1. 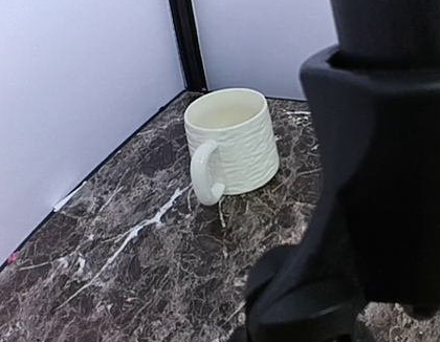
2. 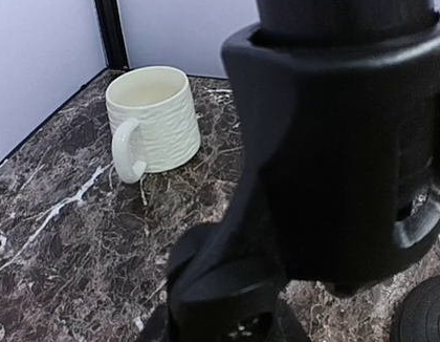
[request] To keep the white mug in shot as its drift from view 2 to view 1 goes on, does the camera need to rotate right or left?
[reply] right
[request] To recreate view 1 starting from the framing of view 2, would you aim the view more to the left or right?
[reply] left
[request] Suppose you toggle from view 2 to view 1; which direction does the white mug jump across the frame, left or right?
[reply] right
